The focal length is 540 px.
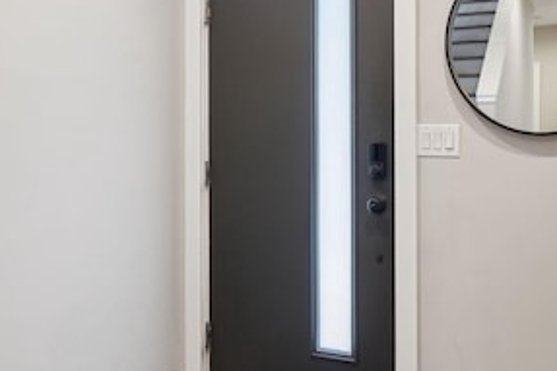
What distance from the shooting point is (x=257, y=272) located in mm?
2649

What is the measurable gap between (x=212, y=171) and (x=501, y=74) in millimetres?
1467

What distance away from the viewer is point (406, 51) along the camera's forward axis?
2.18 m

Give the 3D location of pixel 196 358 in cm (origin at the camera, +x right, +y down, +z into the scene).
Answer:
(-38, 85, 278)

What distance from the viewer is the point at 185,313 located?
282cm

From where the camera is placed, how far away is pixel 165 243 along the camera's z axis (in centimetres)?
274

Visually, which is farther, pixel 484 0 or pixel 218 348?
pixel 218 348

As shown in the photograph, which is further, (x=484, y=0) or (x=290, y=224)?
(x=290, y=224)

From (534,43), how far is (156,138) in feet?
5.71

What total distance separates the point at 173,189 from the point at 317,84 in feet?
2.91

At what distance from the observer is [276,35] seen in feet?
8.34

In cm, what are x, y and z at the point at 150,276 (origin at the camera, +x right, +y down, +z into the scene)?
(-57, 42, 265)

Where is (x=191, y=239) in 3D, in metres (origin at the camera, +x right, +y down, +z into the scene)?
(-0.41, 0.27, 2.78)

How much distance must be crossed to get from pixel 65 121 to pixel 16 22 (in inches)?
15.2

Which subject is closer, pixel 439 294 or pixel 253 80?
pixel 439 294

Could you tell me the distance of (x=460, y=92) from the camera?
82.3 inches

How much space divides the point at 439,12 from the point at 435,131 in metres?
0.49

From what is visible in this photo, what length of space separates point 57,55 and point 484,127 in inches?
66.1

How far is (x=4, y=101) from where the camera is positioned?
6.70ft

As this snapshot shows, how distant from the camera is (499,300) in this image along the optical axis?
2.04m

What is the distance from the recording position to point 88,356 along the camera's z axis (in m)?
2.36

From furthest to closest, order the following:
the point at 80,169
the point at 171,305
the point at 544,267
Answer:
the point at 171,305, the point at 80,169, the point at 544,267

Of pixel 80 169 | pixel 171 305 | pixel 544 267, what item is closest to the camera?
pixel 544 267
